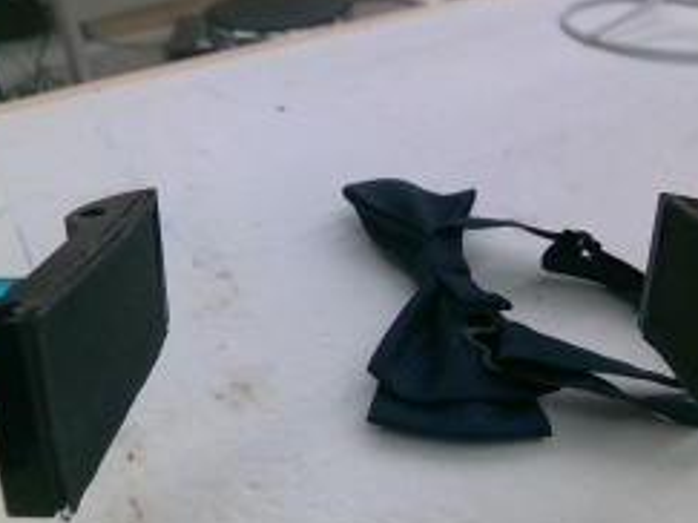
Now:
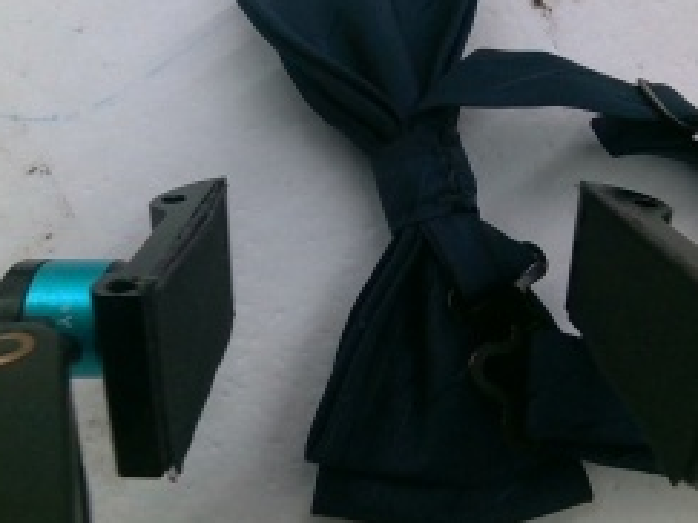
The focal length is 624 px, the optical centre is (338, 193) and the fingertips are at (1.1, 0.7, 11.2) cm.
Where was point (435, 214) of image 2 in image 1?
[447, 270]
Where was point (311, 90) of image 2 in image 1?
[378, 233]
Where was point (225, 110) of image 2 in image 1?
[332, 256]
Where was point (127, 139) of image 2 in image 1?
[275, 265]
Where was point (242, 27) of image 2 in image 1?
[346, 226]
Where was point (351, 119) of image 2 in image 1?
[400, 243]
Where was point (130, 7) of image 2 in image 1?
[286, 217]
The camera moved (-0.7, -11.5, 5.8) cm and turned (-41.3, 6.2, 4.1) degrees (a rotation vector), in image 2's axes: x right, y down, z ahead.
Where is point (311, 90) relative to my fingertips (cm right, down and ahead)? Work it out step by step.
In image 1: (378, 233)
Lens distortion: small
Without the rotation = (378, 233) rotated by (41.3, -6.2, -4.1) degrees = (292, -289)
Parallax in y = -289 − 90 = -379 px
Pixels from centre = -289 − 193 = -482 px
Depth = (focal length × move down − pixels from centre × move ahead) / parallax = (624 × (-11.5) − (-482) × 5.8) / (-379) = (-7176 − (-2795.6)) / (-379) = -4380.4 / (-379) = 11.6 cm
Right of the camera = (x − centre x) × depth / focal length = (311 − 338) × 11.6 / 624 = -0.5 cm
Down from the camera = (y − centre y) × depth / focal length = (90 − 193) × 11.6 / 624 = -1.9 cm
From the fingertips = (right, down, depth) − fingertips = (-0.5, -1.9, 11.6) − (1.1, 0.7, 11.2) = (-1.6, -2.6, 0.4) cm
Between the fingers? no
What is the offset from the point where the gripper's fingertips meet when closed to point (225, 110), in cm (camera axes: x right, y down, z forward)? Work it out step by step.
In image 1: (332, 256)
Lens distortion: small
Without the rotation = (332, 256) rotated by (41.3, -6.2, -4.1) degrees = (238, -251)
Parallax in y = -251 − 110 = -361 px
Pixels from centre = -251 − 193 = -444 px
Depth = (focal length × move down − pixels from centre × move ahead) / parallax = (624 × (-11.5) − (-444) × 5.8) / (-361) = (-7176 − (-2575.2)) / (-361) = -4600.8 / (-361) = 12.7 cm
Right of the camera = (x − centre x) × depth / focal length = (225 − 338) × 12.7 / 624 = -2.3 cm
Down from the camera = (y − centre y) × depth / focal length = (110 − 193) × 12.7 / 624 = -1.7 cm
From the fingertips = (right, down, depth) − fingertips = (-2.3, -1.7, 12.7) − (1.1, 0.7, 11.2) = (-3.4, -2.4, 1.5) cm
Between the fingers? no
